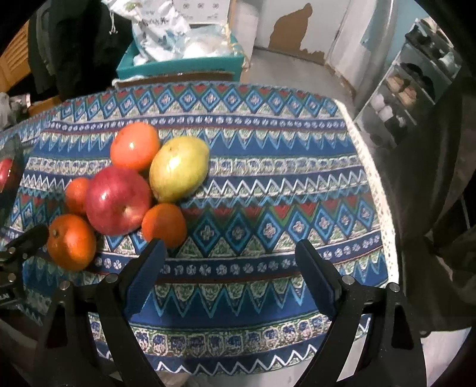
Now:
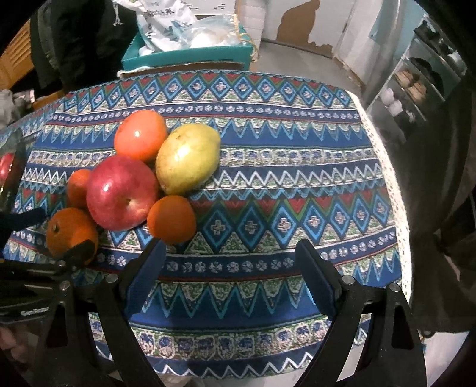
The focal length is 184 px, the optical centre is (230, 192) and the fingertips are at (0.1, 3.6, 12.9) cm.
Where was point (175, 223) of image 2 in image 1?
[167, 229]
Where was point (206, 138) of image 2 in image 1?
[195, 150]
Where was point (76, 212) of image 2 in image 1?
[74, 218]
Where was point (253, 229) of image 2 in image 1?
[240, 234]
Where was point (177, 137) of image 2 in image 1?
[169, 149]
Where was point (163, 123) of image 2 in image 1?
[156, 134]
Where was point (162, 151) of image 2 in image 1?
[155, 162]
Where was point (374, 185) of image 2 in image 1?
[359, 191]
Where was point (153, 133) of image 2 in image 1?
[147, 145]
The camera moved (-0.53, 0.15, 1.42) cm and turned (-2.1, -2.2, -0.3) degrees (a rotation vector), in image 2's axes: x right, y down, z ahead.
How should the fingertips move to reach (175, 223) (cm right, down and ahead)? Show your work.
In image 1: (167, 229)
Lens distortion: small
With the camera's turn undone = (167, 229) rotated by (2.1, 2.2, 0.3) degrees = (175, 221)
Disparity in y = 221 - 223 = -2 px, too small to triangulate
Depth by eye ≈ 14.5 cm
Right of the camera ≈ -4.5 cm
Down from the camera ≈ 2.5 cm
From the fingertips = (right, down, depth) - fingertips = (-4.5, 2.5, 14.5) - (0.1, 3.6, 12.9) = (-4.6, -1.1, 1.6) cm
If I closed now, would that point be between the fingertips? no
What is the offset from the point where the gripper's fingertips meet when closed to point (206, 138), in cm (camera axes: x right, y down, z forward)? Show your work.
In image 1: (195, 150)
Lens distortion: small
With the camera's turn undone = (195, 150) rotated by (2.1, 2.2, 0.3) degrees = (202, 143)
Disparity in y = 143 - 138 = 5 px, too small to triangulate
Depth by eye ≈ 16.3 cm
Right of the camera ≈ -2.2 cm
Down from the camera ≈ -5.0 cm
From the fingertips = (right, down, depth) - fingertips = (-2.2, -5.0, 16.3) - (0.1, 3.6, 12.9) = (-2.3, -8.6, 3.4) cm
If I closed now, would that point be between the fingertips? no
